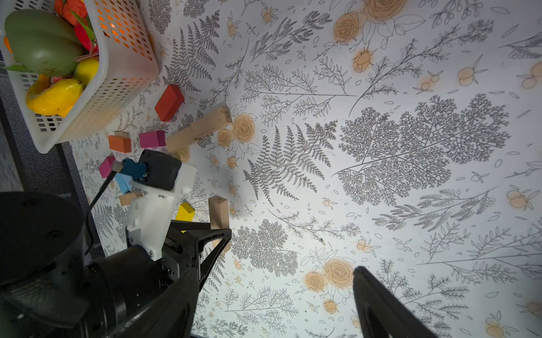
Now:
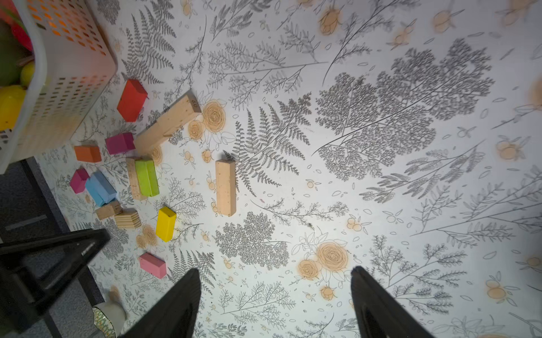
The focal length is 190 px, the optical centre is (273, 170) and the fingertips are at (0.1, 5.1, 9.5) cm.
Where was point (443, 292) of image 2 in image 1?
[444, 322]
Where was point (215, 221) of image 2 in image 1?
[231, 223]
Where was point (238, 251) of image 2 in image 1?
[249, 254]
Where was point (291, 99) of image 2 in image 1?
[317, 124]
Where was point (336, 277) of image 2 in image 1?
[341, 293]
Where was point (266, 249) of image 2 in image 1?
[276, 257]
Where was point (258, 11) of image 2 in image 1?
[297, 42]
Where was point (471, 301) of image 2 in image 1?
[469, 335]
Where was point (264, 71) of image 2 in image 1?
[296, 95]
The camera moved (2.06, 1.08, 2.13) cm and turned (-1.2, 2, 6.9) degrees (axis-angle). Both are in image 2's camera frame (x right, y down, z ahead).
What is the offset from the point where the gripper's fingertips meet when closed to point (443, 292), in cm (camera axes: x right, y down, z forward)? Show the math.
Match in image 1: (444, 322)
Lens distortion: small
Without the rotation = (444, 322) rotated by (1.2, -2, -6.9) degrees = (446, 291)
Parallax in x = 446 - 443 = 3 px, too small to triangulate
Depth by eye ≈ 20.6 cm
Right of the camera ≈ 18.5 cm
Down from the camera ≈ 12.4 cm
From the fingertips = (right, down, depth) - fingertips = (18.5, 12.4, 20.6) - (0.1, 5.1, 9.5) = (18.4, 7.3, 11.1) cm
Between the fingers? no
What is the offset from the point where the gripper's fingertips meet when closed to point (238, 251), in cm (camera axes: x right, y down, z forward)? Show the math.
Match in image 1: (249, 254)
Lens distortion: small
Without the rotation = (249, 254) rotated by (1.2, -2, -6.9) degrees = (252, 252)
Parallax in x = 252 - 238 = 14 px
Pixels from centre = 252 - 273 = -21 px
Depth = (focal length × move right - pixels from centre × move ahead) / parallax = (190 × 2.06 - (-21) × 2.13) / 14 = (391.4 - (-44.73)) / 14 = 436.13 / 14 = 31.2 cm
Right of the camera ≈ -5.8 cm
Down from the camera ≈ 12.5 cm
From the fingertips = (right, down, depth) - fingertips = (-5.8, 12.5, 31.2) - (0.1, 5.1, 9.5) = (-5.9, 7.4, 21.7) cm
Between the fingers? no
